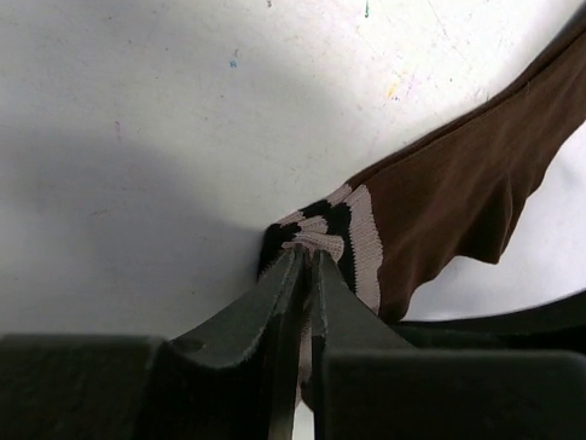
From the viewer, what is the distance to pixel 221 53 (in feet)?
0.374

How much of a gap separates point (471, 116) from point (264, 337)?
0.155 m

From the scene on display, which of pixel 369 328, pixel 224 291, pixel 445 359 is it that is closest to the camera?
pixel 445 359

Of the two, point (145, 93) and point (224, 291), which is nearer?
point (145, 93)

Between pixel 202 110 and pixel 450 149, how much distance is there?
113 mm

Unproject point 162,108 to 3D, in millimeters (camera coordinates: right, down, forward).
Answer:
(-30, -26, 111)

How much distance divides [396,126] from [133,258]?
0.331ft

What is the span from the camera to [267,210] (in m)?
0.148

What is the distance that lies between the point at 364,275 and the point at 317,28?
92 millimetres

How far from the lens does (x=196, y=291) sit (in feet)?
0.475

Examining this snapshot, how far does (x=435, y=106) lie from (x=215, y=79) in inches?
3.89

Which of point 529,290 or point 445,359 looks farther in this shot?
point 529,290

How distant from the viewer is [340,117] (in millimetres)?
150

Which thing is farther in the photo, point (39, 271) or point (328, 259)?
point (328, 259)

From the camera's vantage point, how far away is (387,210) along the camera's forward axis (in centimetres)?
17.9

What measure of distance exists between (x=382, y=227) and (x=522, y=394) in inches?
5.92

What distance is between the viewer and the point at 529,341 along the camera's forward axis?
168mm

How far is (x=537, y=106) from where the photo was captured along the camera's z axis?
0.224 m

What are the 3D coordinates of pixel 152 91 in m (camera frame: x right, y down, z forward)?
(-0.032, -0.029, 0.108)

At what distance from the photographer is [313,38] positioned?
0.129 metres

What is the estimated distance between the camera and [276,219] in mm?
152

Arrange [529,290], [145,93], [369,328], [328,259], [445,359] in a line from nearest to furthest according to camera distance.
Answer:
[445,359] < [369,328] < [145,93] < [328,259] < [529,290]

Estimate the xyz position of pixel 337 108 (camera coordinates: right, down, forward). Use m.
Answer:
(0.014, -0.035, 0.147)
